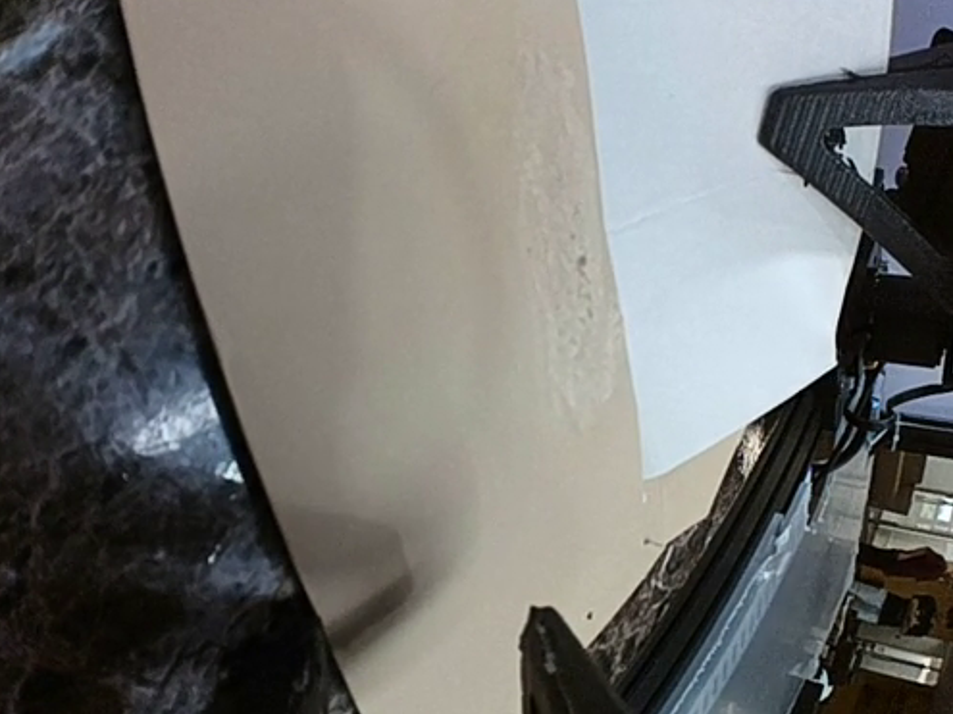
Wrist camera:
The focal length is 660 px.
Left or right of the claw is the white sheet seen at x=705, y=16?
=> right
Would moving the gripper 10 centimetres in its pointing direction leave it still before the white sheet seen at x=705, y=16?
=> no
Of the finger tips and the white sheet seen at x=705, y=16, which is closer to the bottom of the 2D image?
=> the finger tips
